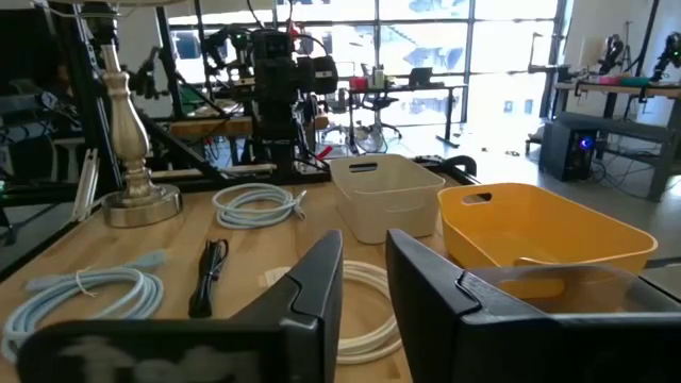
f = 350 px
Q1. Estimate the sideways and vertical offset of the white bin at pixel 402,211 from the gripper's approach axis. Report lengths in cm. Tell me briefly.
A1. Go 7.7 centimetres right and 13.9 centimetres down.

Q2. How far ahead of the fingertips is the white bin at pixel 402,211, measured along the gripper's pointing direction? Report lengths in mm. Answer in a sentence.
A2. For the fingertips to be even with the white bin at pixel 402,211, the arm must advance 345 millimetres.

